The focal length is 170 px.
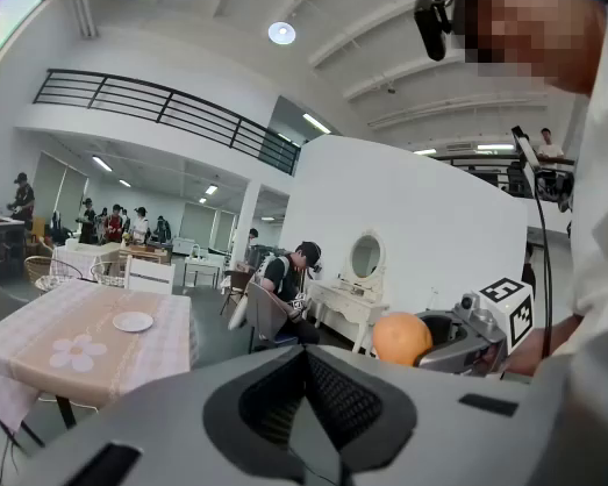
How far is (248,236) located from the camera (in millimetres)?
3581

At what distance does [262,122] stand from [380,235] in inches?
140.33

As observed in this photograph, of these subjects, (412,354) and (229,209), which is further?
(229,209)

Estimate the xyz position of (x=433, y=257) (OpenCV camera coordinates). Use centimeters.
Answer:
(146.2, 14.0, 171.9)

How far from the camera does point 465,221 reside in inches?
61.01

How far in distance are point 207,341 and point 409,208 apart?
2953 millimetres

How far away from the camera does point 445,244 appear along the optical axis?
1.65m

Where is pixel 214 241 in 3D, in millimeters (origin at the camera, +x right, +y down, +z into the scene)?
(-2806, -89, 5171)

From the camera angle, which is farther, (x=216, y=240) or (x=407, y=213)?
(x=216, y=240)

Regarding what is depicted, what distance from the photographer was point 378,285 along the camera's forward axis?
78.88 inches

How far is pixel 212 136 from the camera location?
2.96m

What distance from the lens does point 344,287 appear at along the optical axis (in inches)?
89.81

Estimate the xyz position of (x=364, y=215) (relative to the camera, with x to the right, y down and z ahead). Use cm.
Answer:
(88.3, -41.0, 249.5)

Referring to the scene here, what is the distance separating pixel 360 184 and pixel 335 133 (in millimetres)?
3317

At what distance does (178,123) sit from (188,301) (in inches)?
137.91

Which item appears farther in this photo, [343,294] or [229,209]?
[229,209]

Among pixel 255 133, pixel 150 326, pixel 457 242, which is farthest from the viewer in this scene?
pixel 255 133

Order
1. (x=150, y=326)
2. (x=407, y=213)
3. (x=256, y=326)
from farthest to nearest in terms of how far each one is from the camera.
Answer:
(x=407, y=213) → (x=256, y=326) → (x=150, y=326)

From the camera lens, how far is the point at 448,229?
1674 millimetres

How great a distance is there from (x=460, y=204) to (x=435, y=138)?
4.97 meters

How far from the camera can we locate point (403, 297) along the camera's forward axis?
1812mm

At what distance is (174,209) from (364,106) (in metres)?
6.98

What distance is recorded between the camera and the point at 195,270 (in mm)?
3217
